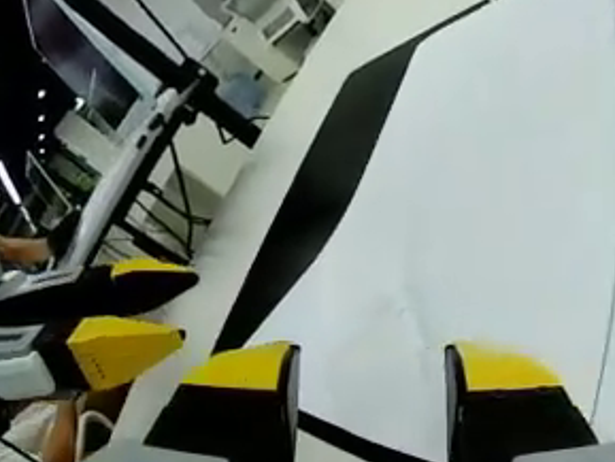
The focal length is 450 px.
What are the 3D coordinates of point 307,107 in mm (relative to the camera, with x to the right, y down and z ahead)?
(-1, -140, 498)

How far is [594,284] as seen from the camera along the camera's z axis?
124mm

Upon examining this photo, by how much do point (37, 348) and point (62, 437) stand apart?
1.204 meters

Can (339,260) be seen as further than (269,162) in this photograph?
No

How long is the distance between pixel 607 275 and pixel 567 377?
0.117 feet

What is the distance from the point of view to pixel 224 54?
13.086 feet

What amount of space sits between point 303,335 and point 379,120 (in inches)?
6.81

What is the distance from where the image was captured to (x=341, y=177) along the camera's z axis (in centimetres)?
33.1

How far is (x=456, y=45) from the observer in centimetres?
29.3

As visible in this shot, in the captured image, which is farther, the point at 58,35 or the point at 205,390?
the point at 58,35

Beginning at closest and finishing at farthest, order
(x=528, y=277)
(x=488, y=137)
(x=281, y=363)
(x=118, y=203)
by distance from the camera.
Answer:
1. (x=281, y=363)
2. (x=528, y=277)
3. (x=488, y=137)
4. (x=118, y=203)

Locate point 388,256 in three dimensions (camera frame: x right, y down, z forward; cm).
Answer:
(4.1, 1.4, 23.0)

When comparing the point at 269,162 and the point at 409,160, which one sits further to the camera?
the point at 269,162

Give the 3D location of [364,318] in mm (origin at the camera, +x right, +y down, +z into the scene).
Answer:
(27, 43, 218)

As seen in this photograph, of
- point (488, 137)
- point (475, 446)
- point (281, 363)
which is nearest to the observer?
point (475, 446)

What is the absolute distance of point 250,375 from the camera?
0.297ft

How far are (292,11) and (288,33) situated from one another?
7.41 inches

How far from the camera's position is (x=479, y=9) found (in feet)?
0.988

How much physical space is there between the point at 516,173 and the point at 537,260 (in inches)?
1.94

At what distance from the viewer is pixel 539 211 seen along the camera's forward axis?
0.527 ft

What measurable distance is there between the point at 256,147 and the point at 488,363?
50.6cm

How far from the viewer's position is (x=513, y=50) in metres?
0.229

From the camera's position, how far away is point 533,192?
168 millimetres
